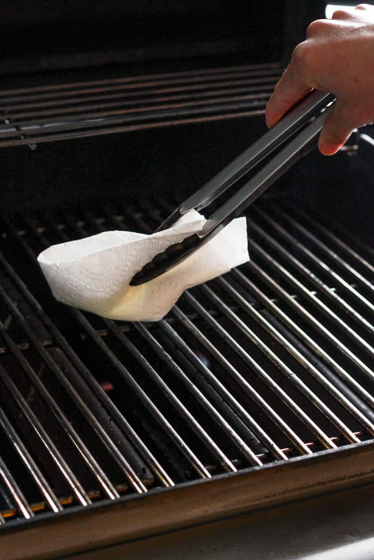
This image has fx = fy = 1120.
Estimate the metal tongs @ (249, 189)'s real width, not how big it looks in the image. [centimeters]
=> about 4.0cm
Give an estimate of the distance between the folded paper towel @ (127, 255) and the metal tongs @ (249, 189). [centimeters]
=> about 14.1cm
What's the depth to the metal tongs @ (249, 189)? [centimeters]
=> about 103.3cm
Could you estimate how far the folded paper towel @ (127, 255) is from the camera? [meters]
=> about 1.085m
